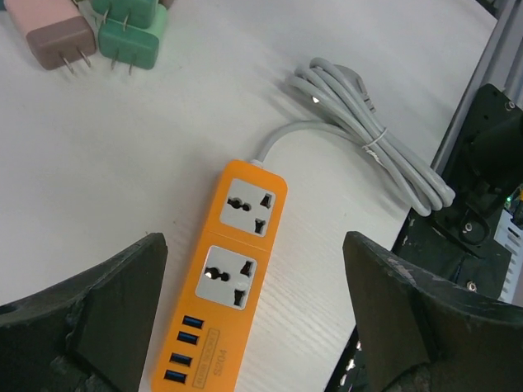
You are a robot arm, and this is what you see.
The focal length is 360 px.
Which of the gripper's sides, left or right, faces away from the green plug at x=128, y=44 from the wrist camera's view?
right
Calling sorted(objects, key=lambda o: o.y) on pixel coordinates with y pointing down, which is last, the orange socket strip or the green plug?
the orange socket strip
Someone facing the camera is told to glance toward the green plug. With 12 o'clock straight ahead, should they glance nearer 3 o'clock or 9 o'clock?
3 o'clock
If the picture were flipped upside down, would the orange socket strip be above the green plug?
yes
